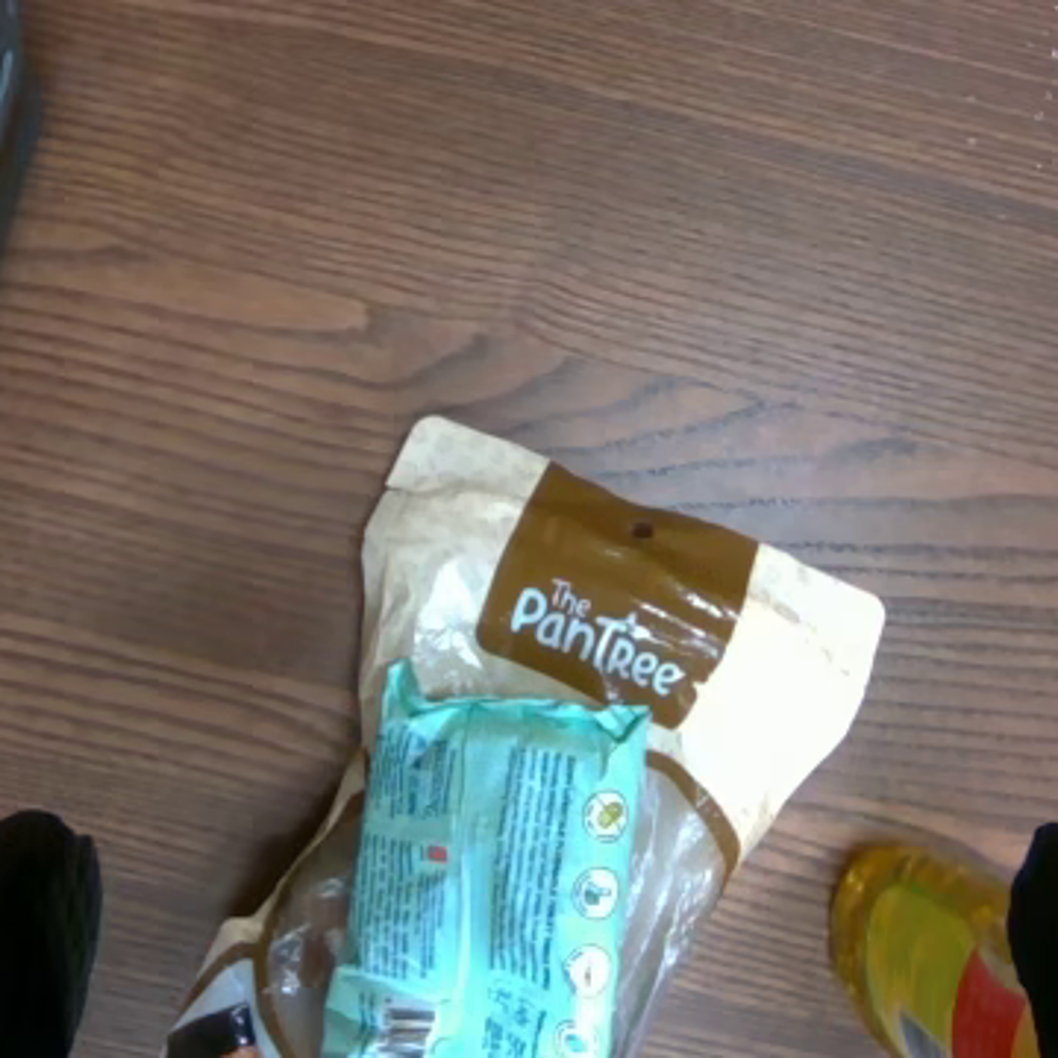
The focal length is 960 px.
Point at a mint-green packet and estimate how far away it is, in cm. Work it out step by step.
Pixel: (480, 971)
Endpoints: (361, 858), (627, 888)
Apparent span = √((627 - 361)² + (888 - 858)²) = 268 px
Actual span ≈ 6.9 cm
Depth = focal length · actual span / apparent span = 960 · 6.9 / 268 = 24.7 cm
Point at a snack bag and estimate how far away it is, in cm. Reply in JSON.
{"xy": [556, 592], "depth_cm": 27.1}
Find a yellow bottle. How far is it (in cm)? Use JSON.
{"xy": [918, 921], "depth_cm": 26.2}
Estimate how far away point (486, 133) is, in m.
0.32
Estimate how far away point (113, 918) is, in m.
0.29
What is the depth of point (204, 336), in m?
0.30
